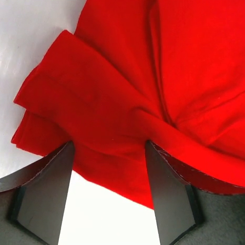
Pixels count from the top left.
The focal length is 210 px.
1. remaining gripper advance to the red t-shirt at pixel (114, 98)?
About 20 mm
